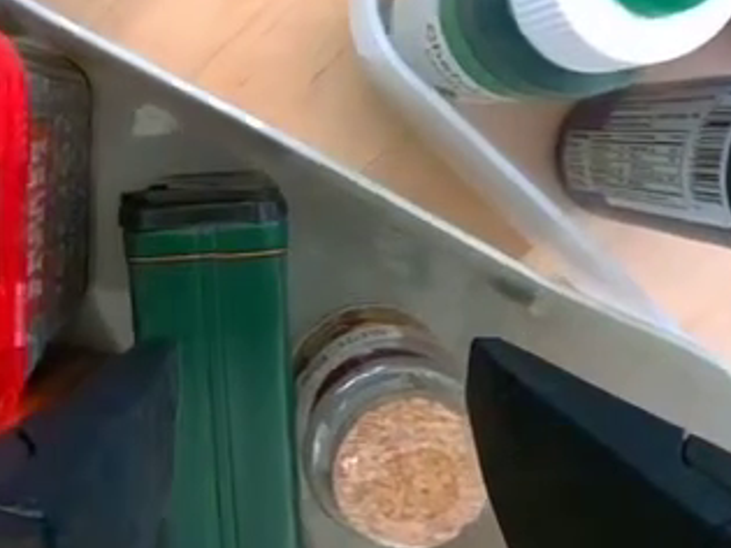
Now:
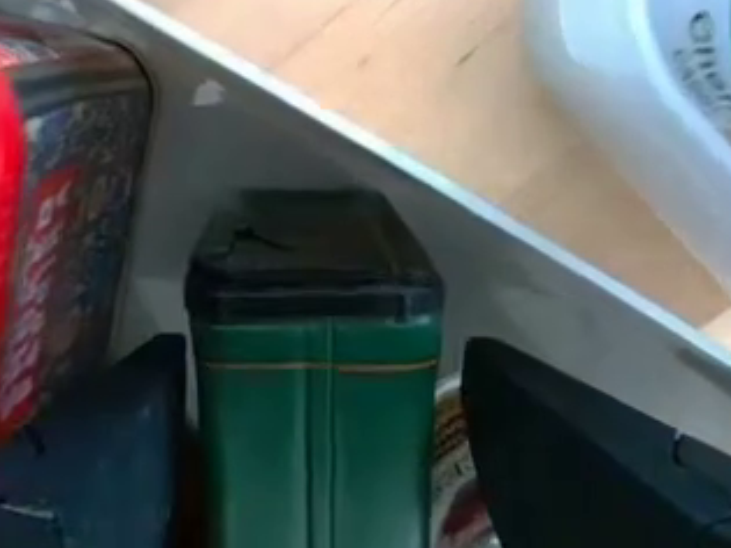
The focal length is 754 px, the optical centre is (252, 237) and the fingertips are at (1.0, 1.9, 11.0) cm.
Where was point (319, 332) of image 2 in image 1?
[208, 233]
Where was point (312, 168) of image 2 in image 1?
[213, 158]
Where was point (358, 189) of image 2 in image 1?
[249, 169]
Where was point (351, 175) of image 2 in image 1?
[242, 157]
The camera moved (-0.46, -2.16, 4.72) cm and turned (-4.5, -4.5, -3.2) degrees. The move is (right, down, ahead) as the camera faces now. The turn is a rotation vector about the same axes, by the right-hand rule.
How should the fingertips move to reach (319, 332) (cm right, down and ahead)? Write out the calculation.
Match in image 1: (208, 233)
Lens distortion: small
Without the rotation = (208, 233) rotated by (4.5, 4.5, 3.2) degrees = (269, 173)
Disparity in y = 173 - 332 = -159 px
Pixels from centre = 173 - 237 = -64 px
Depth = (focal length · move down - pixels from centre · move ahead) / disparity = (754 · (-2.16) - (-64) · 4.72) / (-159) = (-1628.64 - (-302.08)) / (-159) = -1326.56 / (-159) = 8.3 cm
Right of the camera = (x - centre x) · depth / focal length = (319 - 252) · 8.3 / 754 = 0.7 cm
Down from the camera = (y - centre y) · depth / focal length = (332 - 237) · 8.3 / 754 = 1.0 cm
Offset = (right, down, depth) - fingertips = (0.7, 1.0, 8.3) - (1.0, 1.9, 11.0) = (-0.3, -0.9, -2.7) cm
Is that point where the fingertips would close? maybe
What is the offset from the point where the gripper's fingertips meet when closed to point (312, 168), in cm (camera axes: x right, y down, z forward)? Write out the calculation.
Match in image 1: (213, 158)
Lens distortion: small
Without the rotation = (213, 158) rotated by (4.5, 4.5, 3.2) degrees = (278, 97)
Disparity in y = 97 - 168 = -71 px
Pixels from centre = 97 - 237 = -140 px
Depth = (focal length · move down - pixels from centre · move ahead) / disparity = (754 · (-2.16) - (-140) · 4.72) / (-71) = (-1628.64 - (-660.8)) / (-71) = -967.84 / (-71) = 13.6 cm
Right of the camera = (x - centre x) · depth / focal length = (312 - 252) · 13.6 / 754 = 1.1 cm
Down from the camera = (y - centre y) · depth / focal length = (168 - 237) · 13.6 / 754 = -1.2 cm
Offset = (right, down, depth) - fingertips = (1.1, -1.2, 13.6) - (1.0, 1.9, 11.0) = (0.1, -3.1, 2.6) cm
Is that point where the fingertips would close? no
